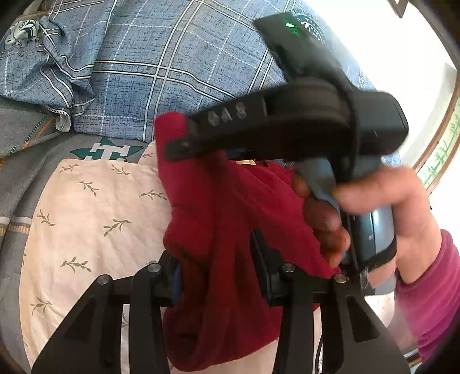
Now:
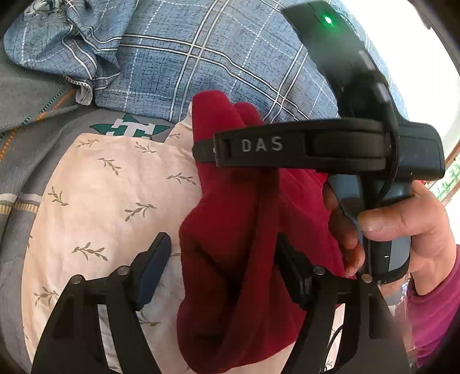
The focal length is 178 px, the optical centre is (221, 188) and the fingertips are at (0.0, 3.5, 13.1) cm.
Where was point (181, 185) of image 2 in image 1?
[153, 201]
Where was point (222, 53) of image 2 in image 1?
[187, 72]
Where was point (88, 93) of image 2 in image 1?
[66, 120]
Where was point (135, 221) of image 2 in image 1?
[113, 235]
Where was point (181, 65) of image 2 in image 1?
[150, 87]
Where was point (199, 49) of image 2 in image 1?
[165, 70]
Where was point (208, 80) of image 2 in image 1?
[175, 99]
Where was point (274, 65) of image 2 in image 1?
[239, 76]
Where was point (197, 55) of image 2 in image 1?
[164, 76]
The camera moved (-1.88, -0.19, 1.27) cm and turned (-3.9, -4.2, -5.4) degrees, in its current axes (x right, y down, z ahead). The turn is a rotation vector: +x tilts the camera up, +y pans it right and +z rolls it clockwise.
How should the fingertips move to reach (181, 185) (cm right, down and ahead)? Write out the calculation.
Same point in image 1: (153, 201)
Lens distortion: too large to triangulate
Depth by eye ~ 15.5 cm
Right of the camera = (x - centre x) * depth / focal length = (181 - 221) * 15.5 / 178 = -3.5 cm
Down from the camera = (y - centre y) * depth / focal length = (185 - 188) * 15.5 / 178 = -0.3 cm
Offset = (right, down, depth) - fingertips = (-3.5, -0.3, 15.5) - (0.0, 3.5, 13.1) = (-3.5, -3.8, 2.4) cm
Between the fingers? no
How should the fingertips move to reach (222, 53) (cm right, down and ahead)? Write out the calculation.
Same point in image 1: (187, 72)
Lens distortion: too large to triangulate
Depth by eye ~ 19.0 cm
Right of the camera ~ 0.2 cm
Down from the camera ~ -18.2 cm
Offset = (right, down, depth) - fingertips = (0.2, -18.2, 19.0) - (0.0, 3.5, 13.1) = (0.2, -21.7, 5.9) cm
Between the fingers? no
